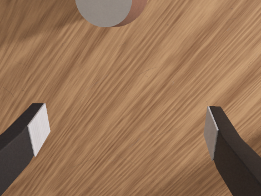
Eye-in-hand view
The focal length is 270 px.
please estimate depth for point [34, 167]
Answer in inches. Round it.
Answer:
16 inches.
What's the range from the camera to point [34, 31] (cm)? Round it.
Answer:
31 centimetres.
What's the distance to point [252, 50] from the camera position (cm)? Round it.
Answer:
31 centimetres.
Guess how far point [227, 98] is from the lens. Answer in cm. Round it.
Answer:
34 centimetres.
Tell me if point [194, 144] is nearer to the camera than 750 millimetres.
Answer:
Yes.
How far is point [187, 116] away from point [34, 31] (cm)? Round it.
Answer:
22 centimetres.
